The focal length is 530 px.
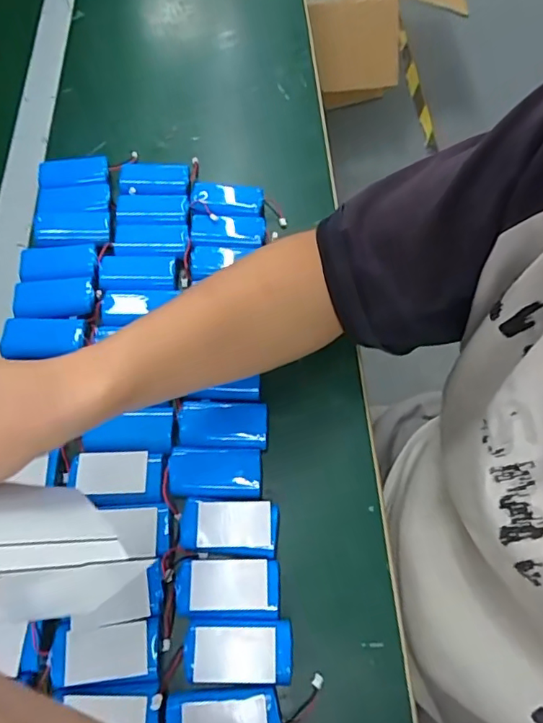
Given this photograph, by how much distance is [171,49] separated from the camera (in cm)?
66.0

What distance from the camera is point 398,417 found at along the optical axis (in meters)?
0.60

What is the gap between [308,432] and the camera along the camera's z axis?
16.45 inches

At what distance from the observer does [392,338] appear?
0.42 meters

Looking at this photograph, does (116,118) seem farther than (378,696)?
Yes

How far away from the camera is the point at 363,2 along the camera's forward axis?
131.6 cm

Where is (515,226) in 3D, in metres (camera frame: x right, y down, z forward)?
(0.129, -0.071, 0.281)

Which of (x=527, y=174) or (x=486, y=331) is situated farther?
(x=486, y=331)

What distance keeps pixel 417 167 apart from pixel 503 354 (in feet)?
0.44

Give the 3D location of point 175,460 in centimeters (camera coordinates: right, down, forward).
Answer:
(-7.2, 7.4, 39.1)

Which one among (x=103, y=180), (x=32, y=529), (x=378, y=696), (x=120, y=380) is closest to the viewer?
(x=32, y=529)

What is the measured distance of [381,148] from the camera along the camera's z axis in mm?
1630

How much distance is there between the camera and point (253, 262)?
0.35 meters

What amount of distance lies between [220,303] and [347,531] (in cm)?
19.4

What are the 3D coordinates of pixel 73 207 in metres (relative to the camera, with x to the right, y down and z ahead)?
(-0.186, -0.145, 0.490)

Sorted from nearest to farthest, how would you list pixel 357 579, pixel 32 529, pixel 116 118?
pixel 32 529 → pixel 357 579 → pixel 116 118

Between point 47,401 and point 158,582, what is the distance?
0.18 m

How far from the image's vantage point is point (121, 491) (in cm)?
37.4

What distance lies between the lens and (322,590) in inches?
14.44

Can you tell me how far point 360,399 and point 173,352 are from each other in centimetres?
18.8

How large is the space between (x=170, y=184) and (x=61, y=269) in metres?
0.13

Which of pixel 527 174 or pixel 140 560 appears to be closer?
pixel 527 174

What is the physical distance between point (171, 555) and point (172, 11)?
68.5 centimetres
